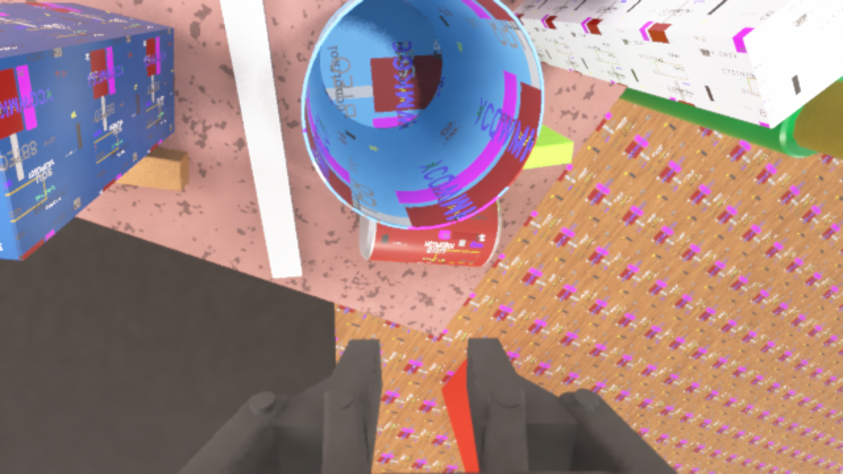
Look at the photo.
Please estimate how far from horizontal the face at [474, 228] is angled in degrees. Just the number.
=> 23
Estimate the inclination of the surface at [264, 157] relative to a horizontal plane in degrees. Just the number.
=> 0
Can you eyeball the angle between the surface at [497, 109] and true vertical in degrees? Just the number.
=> 1
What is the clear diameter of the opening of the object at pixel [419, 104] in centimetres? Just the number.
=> 10.2
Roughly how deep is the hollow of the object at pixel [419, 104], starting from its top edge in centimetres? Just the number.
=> 17.0
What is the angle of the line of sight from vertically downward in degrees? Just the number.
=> 32
